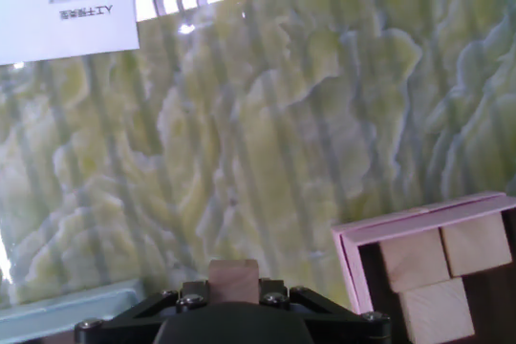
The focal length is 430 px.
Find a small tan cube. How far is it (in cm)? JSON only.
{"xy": [475, 242], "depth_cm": 35.6}
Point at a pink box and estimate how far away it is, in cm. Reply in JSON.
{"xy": [505, 290], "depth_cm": 37.8}
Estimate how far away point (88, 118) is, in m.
0.412
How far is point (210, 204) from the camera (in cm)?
41.4
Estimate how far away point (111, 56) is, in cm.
40.9
